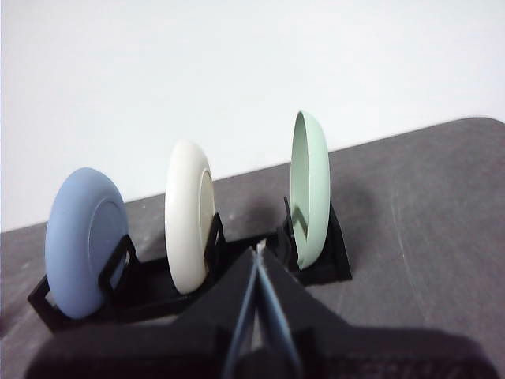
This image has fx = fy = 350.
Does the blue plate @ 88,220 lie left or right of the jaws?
left
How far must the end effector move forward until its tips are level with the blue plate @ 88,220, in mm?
272
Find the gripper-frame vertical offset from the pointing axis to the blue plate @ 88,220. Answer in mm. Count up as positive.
-119
